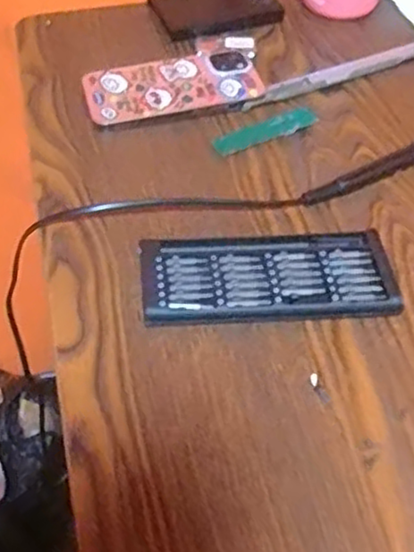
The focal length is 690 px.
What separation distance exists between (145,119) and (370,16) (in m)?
0.26

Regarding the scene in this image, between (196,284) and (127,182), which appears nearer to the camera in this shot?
(196,284)

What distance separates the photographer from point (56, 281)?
44.1 cm

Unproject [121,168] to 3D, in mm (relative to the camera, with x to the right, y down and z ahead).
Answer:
(-64, -80, 505)

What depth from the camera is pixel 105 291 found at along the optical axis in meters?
0.43

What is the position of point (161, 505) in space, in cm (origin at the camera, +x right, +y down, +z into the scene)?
(-2.4, 11.3, 35.8)

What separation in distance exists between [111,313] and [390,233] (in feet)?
0.65

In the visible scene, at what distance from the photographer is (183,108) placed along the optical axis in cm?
54.1

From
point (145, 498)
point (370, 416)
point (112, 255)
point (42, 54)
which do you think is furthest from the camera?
point (42, 54)

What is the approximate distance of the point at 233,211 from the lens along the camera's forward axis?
1.589ft

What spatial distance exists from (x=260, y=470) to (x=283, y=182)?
215 mm

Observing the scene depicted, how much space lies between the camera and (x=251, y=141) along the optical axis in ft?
1.73

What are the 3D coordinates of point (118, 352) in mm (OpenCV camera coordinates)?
(-53, 44, 409)

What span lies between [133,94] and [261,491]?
321 mm

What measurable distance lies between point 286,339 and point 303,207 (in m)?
0.11

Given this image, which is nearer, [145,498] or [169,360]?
[145,498]

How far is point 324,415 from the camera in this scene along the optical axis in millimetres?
398

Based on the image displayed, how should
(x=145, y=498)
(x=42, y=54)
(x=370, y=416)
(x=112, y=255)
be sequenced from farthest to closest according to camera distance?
(x=42, y=54) > (x=112, y=255) > (x=370, y=416) > (x=145, y=498)

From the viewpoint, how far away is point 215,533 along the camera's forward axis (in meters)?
0.35

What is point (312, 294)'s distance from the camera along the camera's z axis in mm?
432

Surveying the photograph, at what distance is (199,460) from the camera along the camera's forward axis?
0.38 meters

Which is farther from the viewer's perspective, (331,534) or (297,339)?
(297,339)

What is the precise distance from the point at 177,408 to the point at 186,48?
0.35 meters
